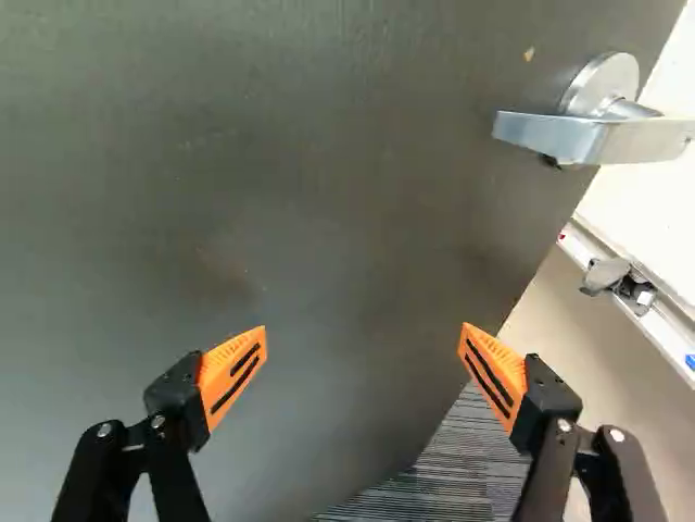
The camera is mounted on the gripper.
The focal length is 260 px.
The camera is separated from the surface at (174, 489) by 82 mm.
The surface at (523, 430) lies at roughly 115 mm from the camera.
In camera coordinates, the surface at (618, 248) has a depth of 610 mm.
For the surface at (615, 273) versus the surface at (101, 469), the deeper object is the surface at (615, 273).
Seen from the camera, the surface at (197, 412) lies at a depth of 116 mm.
